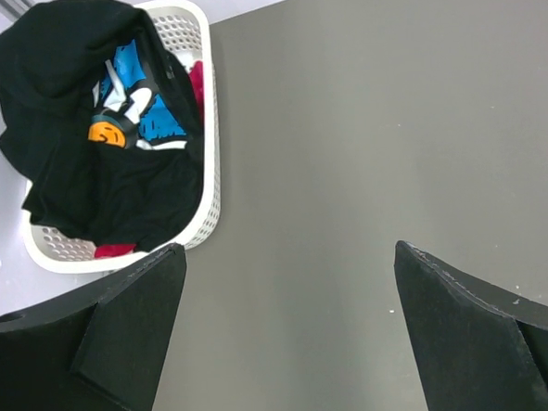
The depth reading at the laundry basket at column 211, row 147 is 40.2 cm.
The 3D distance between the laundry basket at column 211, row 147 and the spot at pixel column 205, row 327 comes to 20.9 cm.
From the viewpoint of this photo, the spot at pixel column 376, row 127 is 45.3 cm away.
